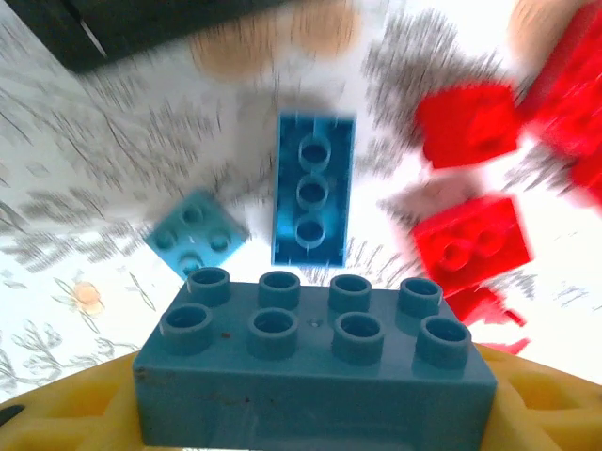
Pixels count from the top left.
Which would the camera see as farther away: the small pale-blue brick at (198,240) or the point at (330,371)? Tell me briefly.
My answer is the small pale-blue brick at (198,240).

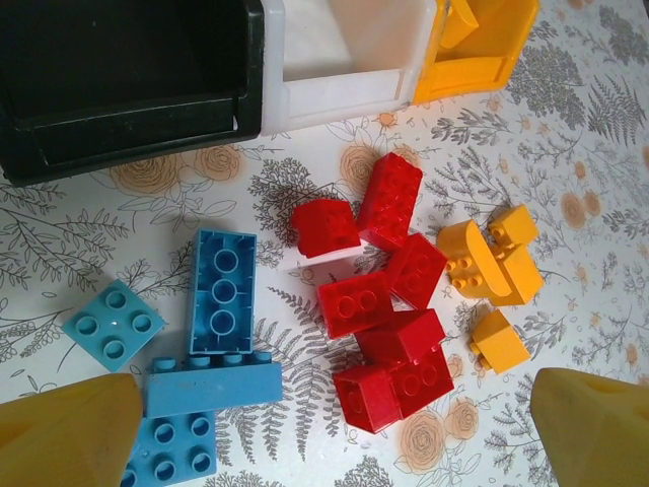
Which would the camera see as farther away: the point at (452,157) or the blue legos at (223,289)? Tell me briefly.
My answer is the point at (452,157).

